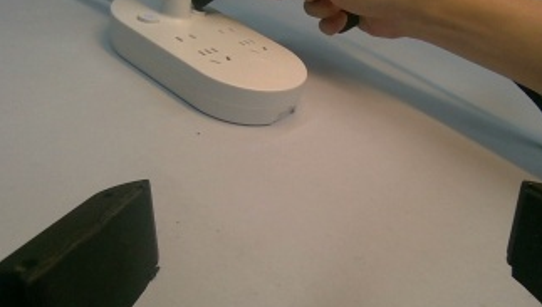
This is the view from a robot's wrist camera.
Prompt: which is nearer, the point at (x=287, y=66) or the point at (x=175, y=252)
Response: The point at (x=175, y=252).

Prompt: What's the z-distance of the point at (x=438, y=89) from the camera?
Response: 40.8 centimeters.

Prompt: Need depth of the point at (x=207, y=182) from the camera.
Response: 21.7 centimeters.

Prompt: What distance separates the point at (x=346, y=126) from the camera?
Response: 30.1 centimeters.

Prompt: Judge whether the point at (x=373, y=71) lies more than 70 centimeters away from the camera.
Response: No.

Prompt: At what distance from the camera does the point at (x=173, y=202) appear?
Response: 19.9 centimeters.

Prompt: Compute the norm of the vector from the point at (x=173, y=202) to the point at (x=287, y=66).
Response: 14.7 centimeters.

